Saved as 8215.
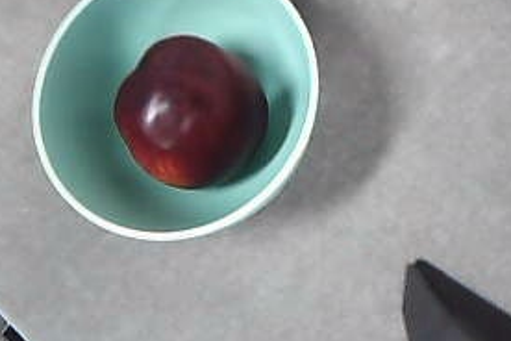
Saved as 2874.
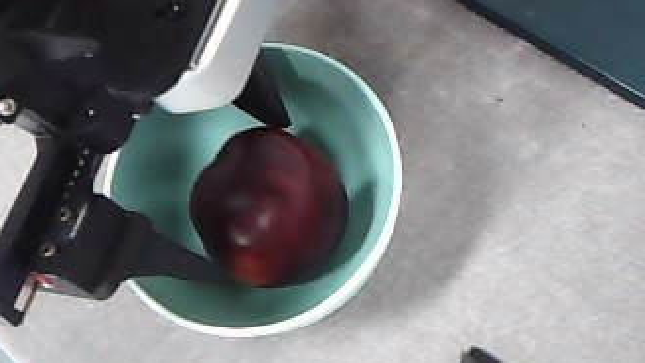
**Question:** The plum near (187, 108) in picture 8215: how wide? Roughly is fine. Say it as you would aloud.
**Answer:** Six centimetres.

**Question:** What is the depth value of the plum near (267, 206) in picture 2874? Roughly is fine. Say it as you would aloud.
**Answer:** Thirty-three centimetres.

